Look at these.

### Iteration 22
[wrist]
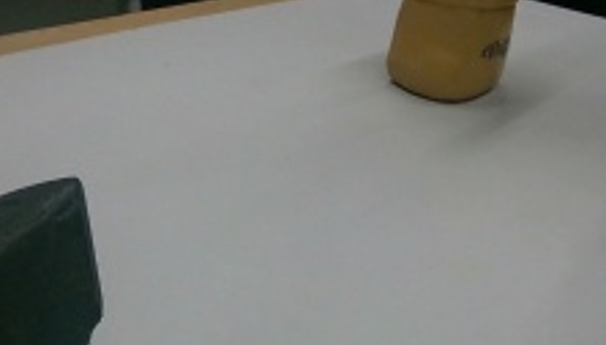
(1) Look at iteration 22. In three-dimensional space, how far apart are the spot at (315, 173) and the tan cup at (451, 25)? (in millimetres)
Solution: That's roughly 140 mm.

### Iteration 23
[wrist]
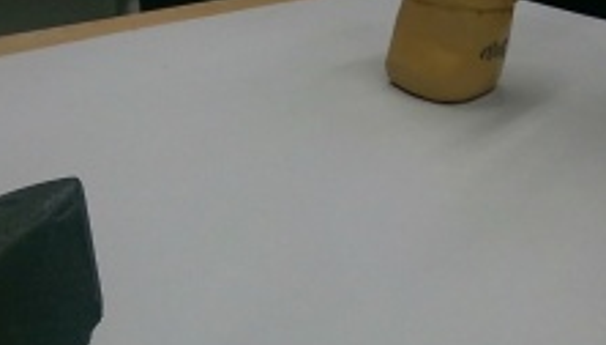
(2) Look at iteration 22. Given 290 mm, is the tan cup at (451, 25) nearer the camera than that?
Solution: No
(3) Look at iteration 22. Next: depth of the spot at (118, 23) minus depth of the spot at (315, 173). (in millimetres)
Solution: 254 mm more distance.
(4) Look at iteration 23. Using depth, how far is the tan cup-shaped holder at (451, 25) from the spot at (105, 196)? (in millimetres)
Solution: 226 mm or so.
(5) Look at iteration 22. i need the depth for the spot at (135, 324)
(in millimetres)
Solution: It's about 206 mm away.
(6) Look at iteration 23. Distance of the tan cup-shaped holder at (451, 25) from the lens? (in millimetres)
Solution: Its depth is about 366 mm.
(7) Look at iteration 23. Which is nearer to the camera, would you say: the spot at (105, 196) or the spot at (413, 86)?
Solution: It's the spot at (105, 196).
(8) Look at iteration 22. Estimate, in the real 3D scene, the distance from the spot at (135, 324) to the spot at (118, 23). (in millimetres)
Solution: I get 409 mm.
